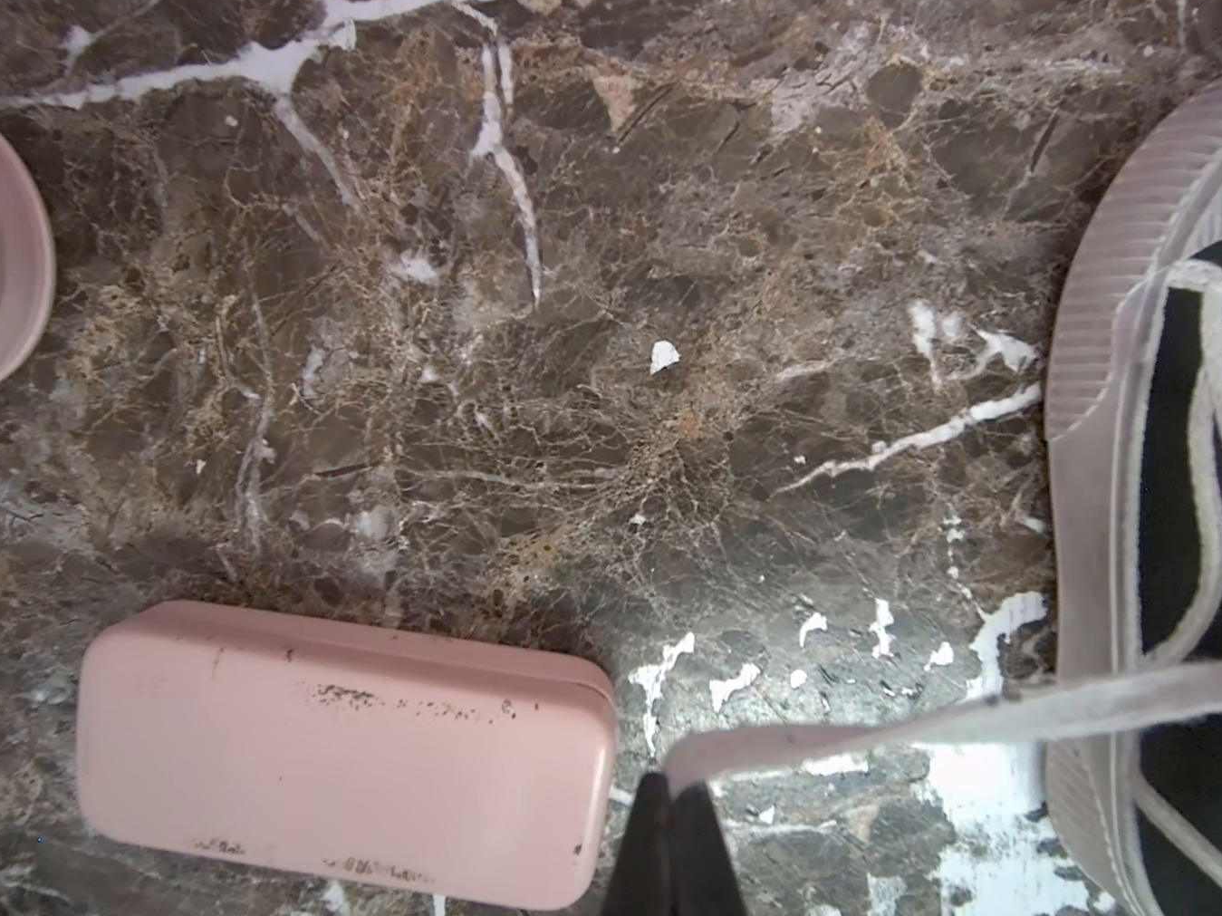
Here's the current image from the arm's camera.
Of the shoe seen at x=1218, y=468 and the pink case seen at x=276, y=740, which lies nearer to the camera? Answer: The shoe.
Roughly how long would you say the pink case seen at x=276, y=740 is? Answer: 16.2 centimeters.
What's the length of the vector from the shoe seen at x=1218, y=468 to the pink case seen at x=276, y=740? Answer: 27.5 centimeters.
